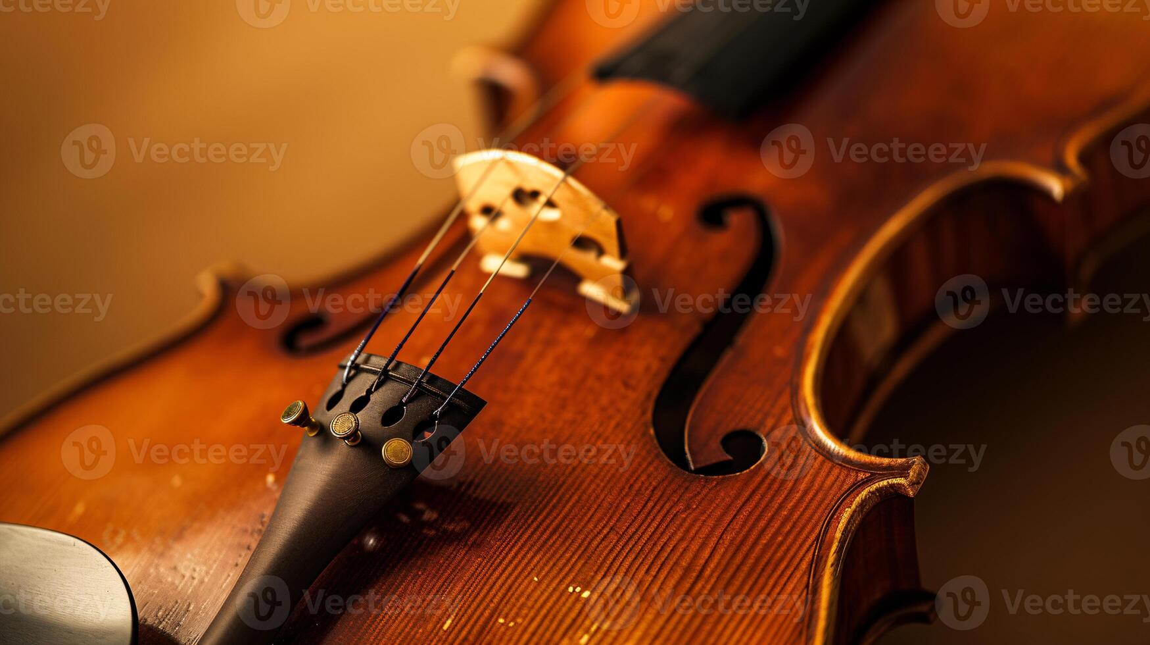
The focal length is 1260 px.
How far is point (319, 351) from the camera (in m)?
0.26
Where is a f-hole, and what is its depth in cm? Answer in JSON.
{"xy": [713, 351], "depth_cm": 24.4}
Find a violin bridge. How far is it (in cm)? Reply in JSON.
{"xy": [551, 228], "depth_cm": 24.9}
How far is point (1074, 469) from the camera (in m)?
0.28
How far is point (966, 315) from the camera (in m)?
0.29
